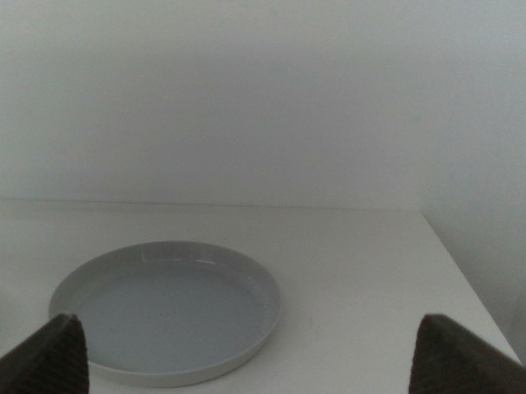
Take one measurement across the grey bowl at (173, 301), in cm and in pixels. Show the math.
Physical size ≈ 18.3 cm
Edges: (50, 314), (278, 314)
Apparent size = 278 - 50 = 228 px
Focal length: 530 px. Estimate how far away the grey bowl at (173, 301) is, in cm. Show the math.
Depth = focal length · physical size / apparent size = 530 · 18.3 / 228 = 42.5 cm
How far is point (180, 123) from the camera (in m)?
0.616
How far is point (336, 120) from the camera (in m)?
0.606
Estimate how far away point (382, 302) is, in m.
0.472
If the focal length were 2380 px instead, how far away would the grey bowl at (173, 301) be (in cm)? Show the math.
Depth = focal length · physical size / apparent size = 2380 · 18.3 / 228 = 191.0 cm
